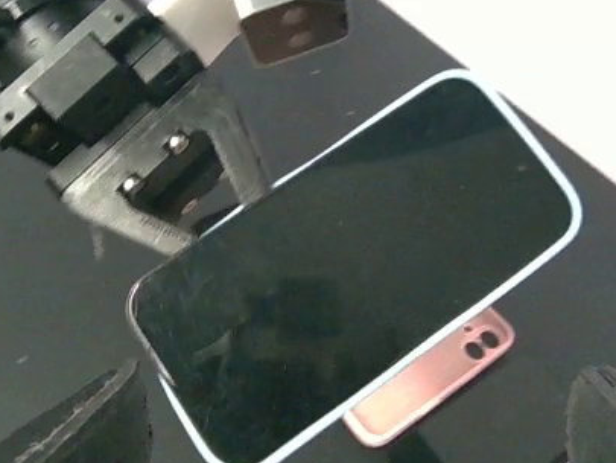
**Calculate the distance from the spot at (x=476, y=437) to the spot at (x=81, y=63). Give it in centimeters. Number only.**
35.5

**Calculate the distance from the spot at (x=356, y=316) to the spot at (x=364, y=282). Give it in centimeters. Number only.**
1.1

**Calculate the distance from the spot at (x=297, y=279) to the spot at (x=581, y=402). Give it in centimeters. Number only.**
11.8

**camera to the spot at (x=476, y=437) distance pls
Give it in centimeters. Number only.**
41.5

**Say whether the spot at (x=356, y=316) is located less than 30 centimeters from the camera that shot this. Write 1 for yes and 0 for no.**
1

